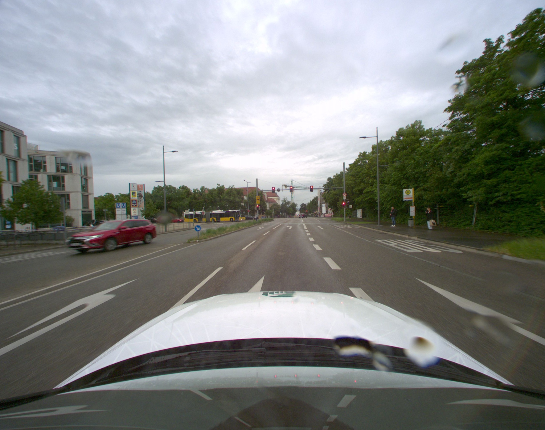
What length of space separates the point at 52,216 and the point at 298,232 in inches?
1142

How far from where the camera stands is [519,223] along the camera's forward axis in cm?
1134

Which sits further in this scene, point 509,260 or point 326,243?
point 326,243

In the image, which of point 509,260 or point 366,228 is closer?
point 509,260

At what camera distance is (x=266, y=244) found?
33.7 ft

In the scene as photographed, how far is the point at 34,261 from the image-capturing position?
29.0 ft

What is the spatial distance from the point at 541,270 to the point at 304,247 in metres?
6.83

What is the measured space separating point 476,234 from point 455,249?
496cm

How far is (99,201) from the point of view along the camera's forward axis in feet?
251

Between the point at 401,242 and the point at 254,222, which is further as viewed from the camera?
the point at 254,222

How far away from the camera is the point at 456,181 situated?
48.4ft

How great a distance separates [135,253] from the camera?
30.7 feet

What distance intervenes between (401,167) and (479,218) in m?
10.3

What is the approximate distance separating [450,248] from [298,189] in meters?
27.3

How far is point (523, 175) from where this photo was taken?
10.6 metres

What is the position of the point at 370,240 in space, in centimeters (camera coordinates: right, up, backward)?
(526, -150, -1141)

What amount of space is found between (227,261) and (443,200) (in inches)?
763

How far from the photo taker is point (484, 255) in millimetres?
7404

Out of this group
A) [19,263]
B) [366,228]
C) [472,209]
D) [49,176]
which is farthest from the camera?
[49,176]

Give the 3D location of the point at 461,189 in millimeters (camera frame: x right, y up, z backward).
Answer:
(13302, 1753, -14660)

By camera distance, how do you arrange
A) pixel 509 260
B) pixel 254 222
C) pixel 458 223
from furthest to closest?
pixel 254 222 > pixel 458 223 > pixel 509 260

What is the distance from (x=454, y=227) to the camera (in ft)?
52.3

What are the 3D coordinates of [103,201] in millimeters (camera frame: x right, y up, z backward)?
(-65074, 4762, -76726)
